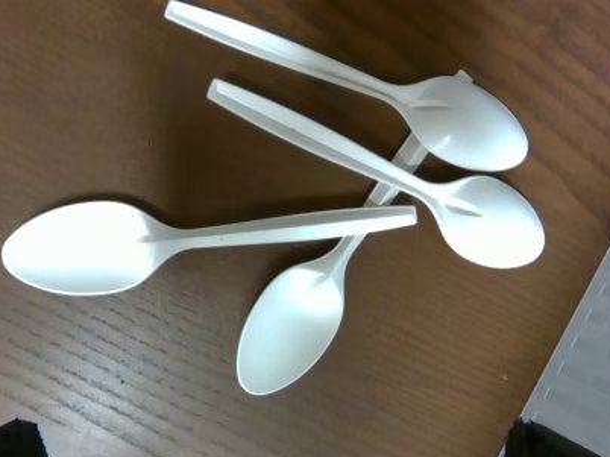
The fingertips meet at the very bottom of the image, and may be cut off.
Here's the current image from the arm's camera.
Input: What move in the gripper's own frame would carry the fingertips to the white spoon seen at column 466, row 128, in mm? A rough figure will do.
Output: right by 86, up by 35, forward by 148
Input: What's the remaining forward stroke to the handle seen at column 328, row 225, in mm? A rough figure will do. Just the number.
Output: 125
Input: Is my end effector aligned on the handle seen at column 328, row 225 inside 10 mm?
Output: No.
